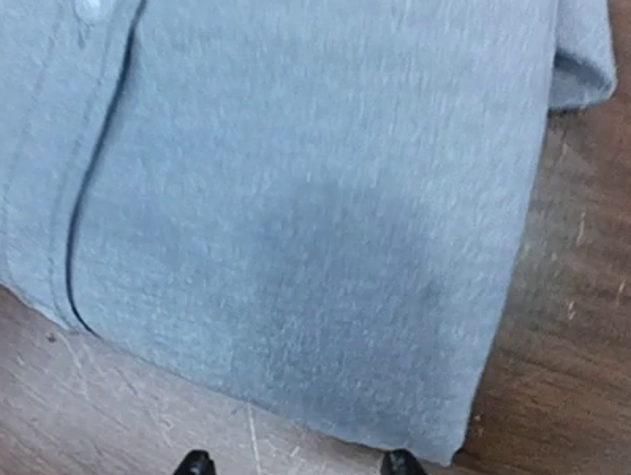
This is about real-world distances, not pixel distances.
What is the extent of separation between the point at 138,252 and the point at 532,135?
0.094 meters

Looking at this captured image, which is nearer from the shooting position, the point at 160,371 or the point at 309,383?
the point at 309,383

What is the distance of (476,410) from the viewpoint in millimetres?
139

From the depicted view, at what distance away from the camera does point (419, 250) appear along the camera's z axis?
0.367 ft

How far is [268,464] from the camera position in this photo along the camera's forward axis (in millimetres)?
149

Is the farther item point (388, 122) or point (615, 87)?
point (615, 87)

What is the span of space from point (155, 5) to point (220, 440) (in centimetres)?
12.4

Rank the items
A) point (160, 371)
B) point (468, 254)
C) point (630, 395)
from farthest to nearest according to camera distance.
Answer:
point (160, 371), point (630, 395), point (468, 254)

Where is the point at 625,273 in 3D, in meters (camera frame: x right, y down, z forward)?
(0.086, 0.011, 0.132)

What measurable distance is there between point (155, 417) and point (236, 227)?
7.5cm

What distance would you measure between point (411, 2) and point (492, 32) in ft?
0.063

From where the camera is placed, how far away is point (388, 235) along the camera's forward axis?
0.372 feet

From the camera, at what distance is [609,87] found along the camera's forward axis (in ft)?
0.372

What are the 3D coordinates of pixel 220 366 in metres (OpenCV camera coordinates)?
(-0.022, 0.031, 0.125)

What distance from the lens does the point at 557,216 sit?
136 millimetres

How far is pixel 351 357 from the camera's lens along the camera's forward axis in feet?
0.384

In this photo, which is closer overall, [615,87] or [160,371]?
[615,87]

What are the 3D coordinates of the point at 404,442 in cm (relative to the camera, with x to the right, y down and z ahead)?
(2.0, 4.7, 11.6)

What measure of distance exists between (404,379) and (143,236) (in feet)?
0.227

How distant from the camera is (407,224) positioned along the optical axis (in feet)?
0.368

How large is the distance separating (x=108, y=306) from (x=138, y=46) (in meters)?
0.066

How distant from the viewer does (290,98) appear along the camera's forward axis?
11.7 cm

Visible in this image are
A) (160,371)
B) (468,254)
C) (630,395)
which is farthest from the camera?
(160,371)
